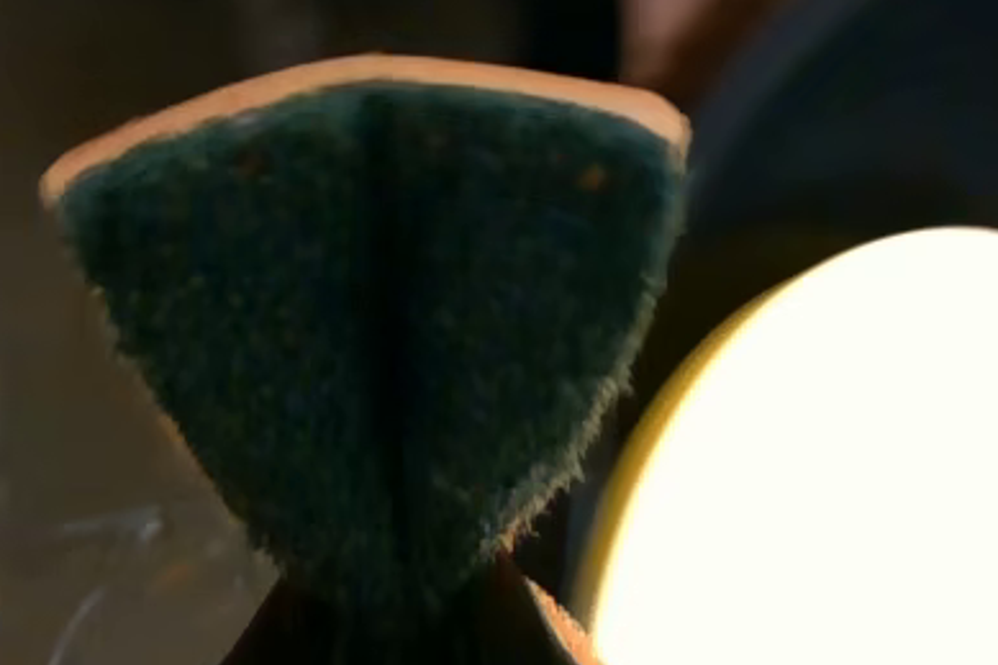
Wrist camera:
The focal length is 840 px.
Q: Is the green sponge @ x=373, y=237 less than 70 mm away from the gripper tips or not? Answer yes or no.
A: yes
